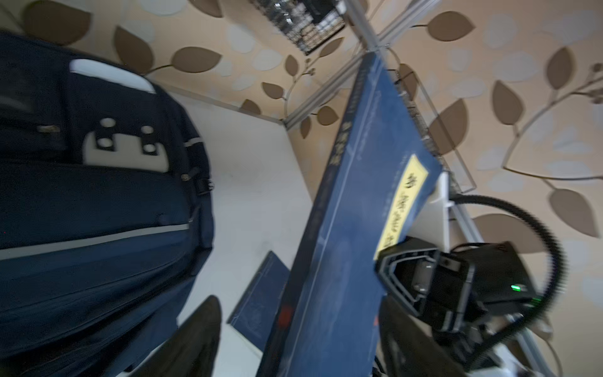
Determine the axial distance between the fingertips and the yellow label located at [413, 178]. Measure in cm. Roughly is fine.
11 cm.
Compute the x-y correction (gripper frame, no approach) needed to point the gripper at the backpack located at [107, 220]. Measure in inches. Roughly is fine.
10 in left; 3 in down.
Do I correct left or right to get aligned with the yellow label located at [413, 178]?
Right.
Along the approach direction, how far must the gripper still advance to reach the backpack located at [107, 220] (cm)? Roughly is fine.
17 cm.
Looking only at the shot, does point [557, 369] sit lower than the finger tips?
Yes.
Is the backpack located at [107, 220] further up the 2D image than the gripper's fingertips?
Yes.
